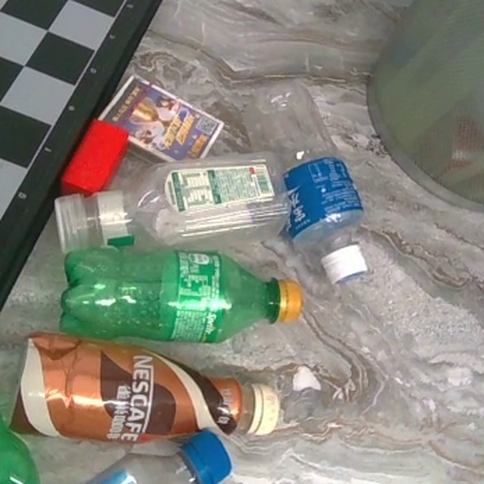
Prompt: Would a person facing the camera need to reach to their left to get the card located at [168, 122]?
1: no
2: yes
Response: 1

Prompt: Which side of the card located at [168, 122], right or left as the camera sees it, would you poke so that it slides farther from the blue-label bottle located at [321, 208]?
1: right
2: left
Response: 1

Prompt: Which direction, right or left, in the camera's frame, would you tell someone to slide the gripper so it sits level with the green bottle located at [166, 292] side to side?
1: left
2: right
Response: 1

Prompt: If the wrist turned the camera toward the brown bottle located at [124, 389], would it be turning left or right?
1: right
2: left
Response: 2

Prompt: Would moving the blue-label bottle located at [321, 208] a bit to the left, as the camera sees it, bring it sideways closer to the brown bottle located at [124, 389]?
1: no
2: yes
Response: 2

